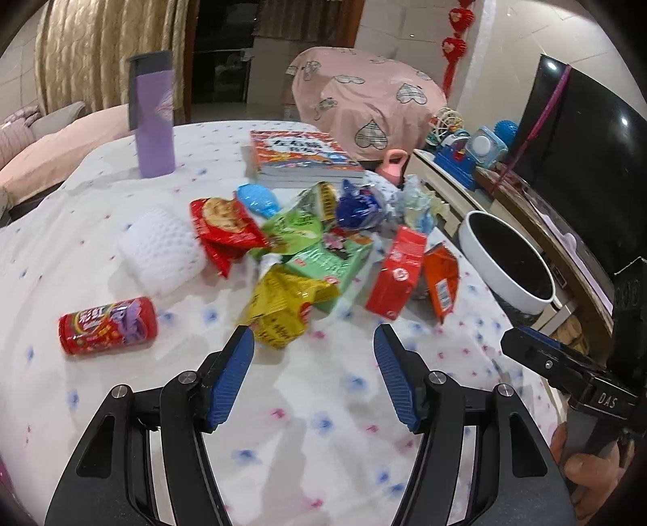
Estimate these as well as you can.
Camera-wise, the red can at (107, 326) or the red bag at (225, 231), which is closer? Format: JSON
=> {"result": "red can"}
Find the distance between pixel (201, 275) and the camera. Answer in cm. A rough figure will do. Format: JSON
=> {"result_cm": 21}
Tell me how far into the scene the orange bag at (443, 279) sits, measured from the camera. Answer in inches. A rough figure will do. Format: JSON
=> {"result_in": 8}
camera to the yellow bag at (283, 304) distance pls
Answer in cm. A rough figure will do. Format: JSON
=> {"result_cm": 15}
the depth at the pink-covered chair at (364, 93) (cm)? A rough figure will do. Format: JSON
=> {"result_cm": 126}
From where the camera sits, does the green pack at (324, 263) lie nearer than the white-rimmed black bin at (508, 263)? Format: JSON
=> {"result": true}
